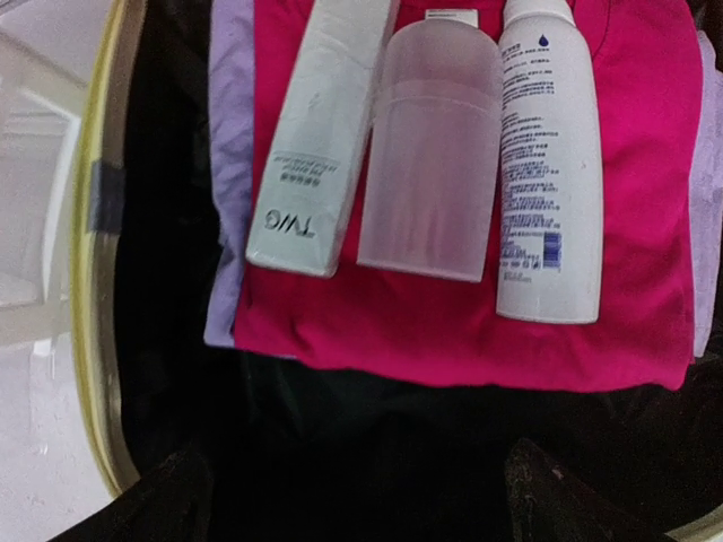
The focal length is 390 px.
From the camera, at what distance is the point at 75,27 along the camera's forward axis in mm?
256

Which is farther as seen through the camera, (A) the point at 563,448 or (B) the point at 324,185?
(A) the point at 563,448

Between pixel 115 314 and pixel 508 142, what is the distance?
0.603 feet

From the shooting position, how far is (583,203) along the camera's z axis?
0.403 ft

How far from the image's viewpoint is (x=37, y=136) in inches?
5.91

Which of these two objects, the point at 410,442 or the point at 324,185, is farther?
the point at 410,442

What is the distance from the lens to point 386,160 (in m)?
0.13

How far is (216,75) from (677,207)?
0.865 feet

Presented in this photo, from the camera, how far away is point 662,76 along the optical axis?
138 mm

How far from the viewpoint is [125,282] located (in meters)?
0.16

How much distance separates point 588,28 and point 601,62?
20mm

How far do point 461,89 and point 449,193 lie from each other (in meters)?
0.04

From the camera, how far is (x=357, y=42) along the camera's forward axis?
139mm

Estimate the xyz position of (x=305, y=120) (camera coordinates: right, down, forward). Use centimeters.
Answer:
(-1.8, -5.9, 14.1)

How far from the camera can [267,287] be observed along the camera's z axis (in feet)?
0.54

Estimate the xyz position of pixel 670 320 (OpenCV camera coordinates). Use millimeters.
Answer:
(155, 23, 145)

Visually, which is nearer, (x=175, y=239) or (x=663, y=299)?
(x=663, y=299)

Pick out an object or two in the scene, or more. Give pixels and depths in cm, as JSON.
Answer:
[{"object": "white spray bottle", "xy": [549, 168], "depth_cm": 12.6}, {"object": "pink folded cloth", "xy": [452, 328], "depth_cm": 15.7}, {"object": "white tube", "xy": [322, 136], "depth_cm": 14.0}, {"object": "frosted bottle", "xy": [435, 168], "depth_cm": 12.6}]
